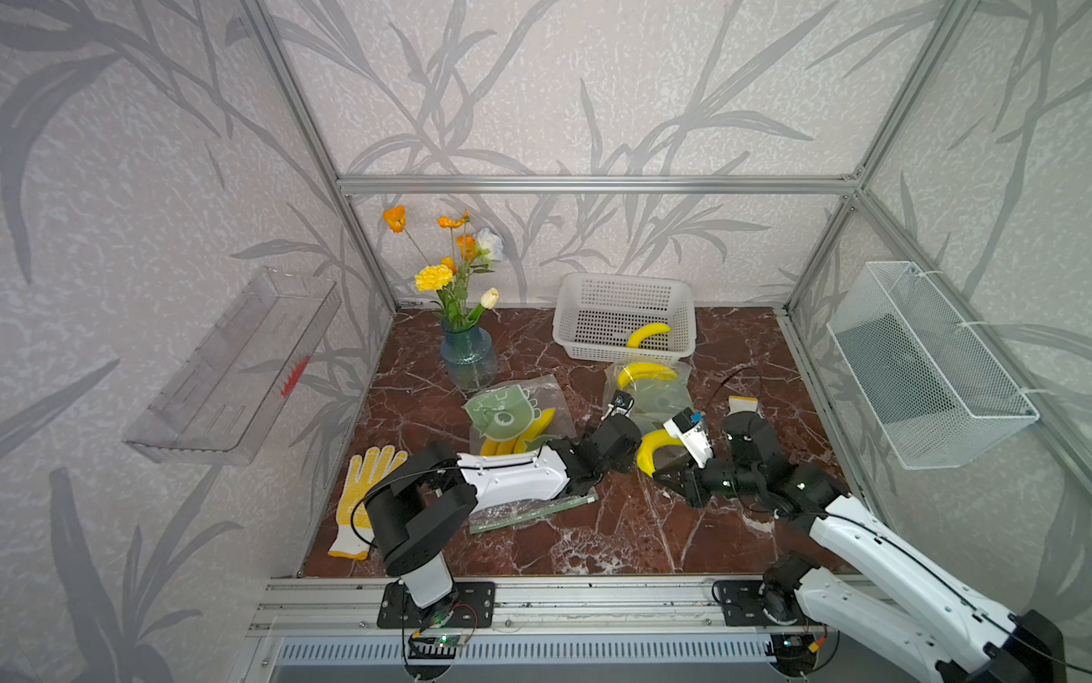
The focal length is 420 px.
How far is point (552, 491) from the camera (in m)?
0.597
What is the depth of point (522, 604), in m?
0.763
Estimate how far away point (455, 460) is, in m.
0.490
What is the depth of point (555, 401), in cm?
101.4
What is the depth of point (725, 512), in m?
0.860
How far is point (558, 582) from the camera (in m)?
0.784
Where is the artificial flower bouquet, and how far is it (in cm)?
(458, 313), 95.5 cm
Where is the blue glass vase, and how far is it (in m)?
(468, 356), 0.966 m
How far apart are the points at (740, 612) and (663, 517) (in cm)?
20.0
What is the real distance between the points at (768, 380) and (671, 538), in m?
0.484
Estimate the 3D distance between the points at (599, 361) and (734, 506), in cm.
45.7
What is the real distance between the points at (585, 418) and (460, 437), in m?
0.292
